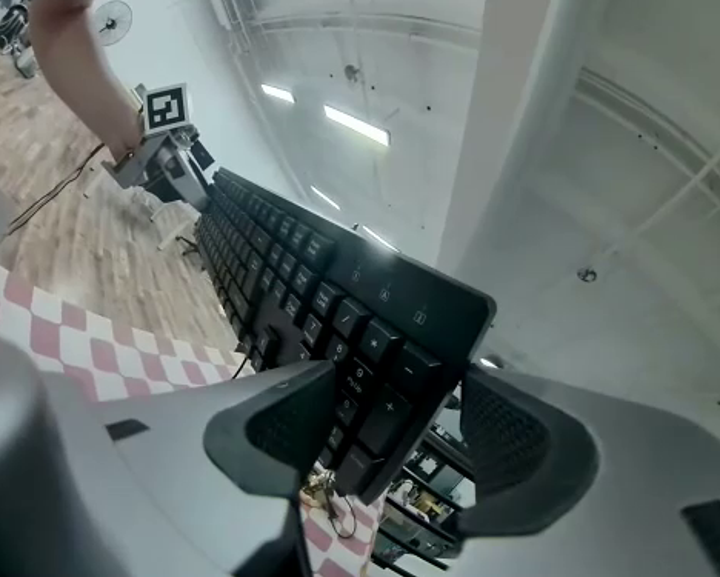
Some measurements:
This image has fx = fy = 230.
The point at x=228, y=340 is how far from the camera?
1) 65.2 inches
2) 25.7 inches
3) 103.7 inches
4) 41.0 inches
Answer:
3)
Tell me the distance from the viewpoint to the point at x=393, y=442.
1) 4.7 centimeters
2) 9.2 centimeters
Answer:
2)
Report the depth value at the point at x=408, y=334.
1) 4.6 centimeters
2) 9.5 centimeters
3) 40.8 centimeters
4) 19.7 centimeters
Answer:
2)
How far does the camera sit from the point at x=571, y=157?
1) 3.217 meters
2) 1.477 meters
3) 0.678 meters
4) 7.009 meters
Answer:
2)
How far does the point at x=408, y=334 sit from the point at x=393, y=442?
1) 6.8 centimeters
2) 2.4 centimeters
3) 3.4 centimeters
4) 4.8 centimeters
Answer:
4)
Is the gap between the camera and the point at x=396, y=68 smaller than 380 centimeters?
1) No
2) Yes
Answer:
2)
